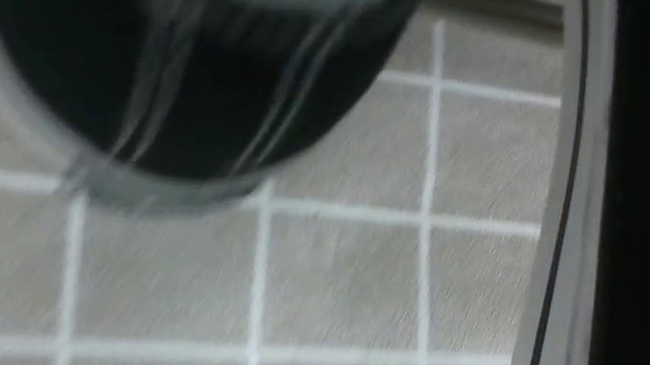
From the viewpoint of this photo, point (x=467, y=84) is 27 centimetres away.
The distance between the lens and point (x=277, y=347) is 24 centimetres.
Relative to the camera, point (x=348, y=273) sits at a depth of 25 centimetres.
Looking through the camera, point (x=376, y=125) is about 26 centimetres away.
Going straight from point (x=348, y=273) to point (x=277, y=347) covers 3 centimetres.
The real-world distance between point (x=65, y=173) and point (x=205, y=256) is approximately 4 centimetres.
